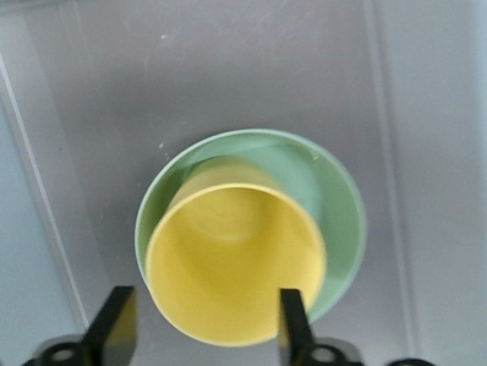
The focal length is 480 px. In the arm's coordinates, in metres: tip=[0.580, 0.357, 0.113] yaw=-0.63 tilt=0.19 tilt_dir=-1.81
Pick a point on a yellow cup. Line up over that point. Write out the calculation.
Yellow cup: pixel (234, 242)
Spot straight below the gripper: (203, 183)
Error right in the picture ≈ 0.017 m
Error up in the picture ≈ -0.035 m
Picture right, in the arm's axes = (cos(yaw), sin(yaw)) = (cos(-0.63), sin(-0.63)) = (0.808, -0.589)
Picture up, in the arm's axes = (-sin(yaw), cos(yaw)) = (0.589, 0.808)
Move = error right × picture right + error up × picture up = 0.017 × (0.808, -0.589) + (-0.035) × (0.589, 0.808) = (-0.007, -0.038) m
Target = tip + move = (0.580, 0.357) + (-0.007, -0.038) = (0.573, 0.319) m
Distance to move = √((-0.007)² + (-0.038)²) = 0.039 m
Lined up before the move (within 0.02 m)? 0.039 ≥ 0.02, so no
